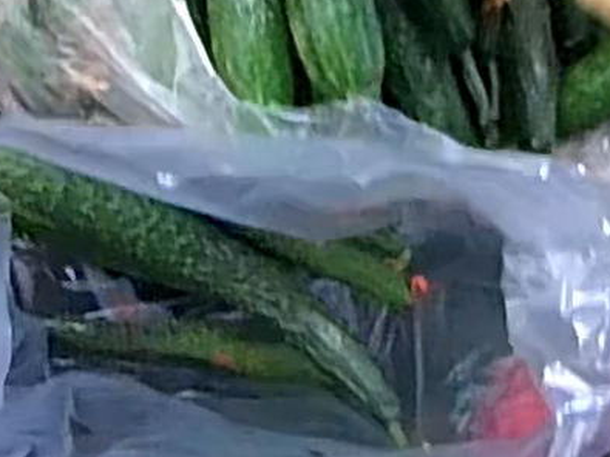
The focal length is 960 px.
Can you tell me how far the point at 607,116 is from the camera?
0.628m

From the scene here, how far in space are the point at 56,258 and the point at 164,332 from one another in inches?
3.57

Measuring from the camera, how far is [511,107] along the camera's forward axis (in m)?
0.615

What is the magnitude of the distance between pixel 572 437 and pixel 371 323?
0.261 metres

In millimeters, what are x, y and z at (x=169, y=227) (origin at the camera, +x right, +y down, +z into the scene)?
(-82, 0, 577)

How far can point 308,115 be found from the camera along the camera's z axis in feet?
1.585

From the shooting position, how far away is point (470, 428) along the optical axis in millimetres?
526

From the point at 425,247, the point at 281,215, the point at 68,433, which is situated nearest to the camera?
the point at 68,433

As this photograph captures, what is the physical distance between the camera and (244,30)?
0.485 m

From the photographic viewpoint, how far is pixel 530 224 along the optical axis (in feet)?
1.621

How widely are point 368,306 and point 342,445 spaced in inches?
7.65

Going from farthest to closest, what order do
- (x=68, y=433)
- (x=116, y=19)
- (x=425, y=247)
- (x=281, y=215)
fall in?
1. (x=425, y=247)
2. (x=281, y=215)
3. (x=116, y=19)
4. (x=68, y=433)

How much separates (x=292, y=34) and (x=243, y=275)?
155 millimetres

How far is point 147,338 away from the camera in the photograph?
60.9 cm

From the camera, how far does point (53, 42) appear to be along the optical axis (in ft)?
1.712

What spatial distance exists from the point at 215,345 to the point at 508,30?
266 millimetres

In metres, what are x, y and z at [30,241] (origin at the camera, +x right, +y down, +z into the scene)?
(-0.183, 0.009, 0.631)

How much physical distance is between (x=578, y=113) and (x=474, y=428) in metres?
0.219

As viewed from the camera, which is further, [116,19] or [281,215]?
[281,215]

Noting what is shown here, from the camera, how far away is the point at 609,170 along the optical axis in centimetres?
59.9

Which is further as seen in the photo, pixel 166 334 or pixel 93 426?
pixel 166 334

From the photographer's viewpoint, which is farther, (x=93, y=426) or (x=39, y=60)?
(x=39, y=60)

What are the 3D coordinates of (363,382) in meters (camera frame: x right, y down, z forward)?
(0.035, 0.093, 0.574)
